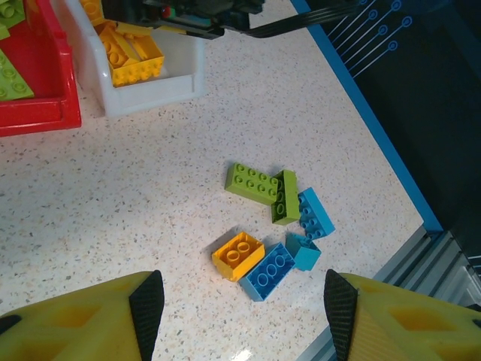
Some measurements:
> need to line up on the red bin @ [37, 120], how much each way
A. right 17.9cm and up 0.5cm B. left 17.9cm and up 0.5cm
B.
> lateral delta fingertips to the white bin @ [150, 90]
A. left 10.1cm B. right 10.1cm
A.
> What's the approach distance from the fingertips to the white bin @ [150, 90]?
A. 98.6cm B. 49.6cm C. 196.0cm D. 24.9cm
D.
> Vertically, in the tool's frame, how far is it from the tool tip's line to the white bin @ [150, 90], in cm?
Up 1.7cm.
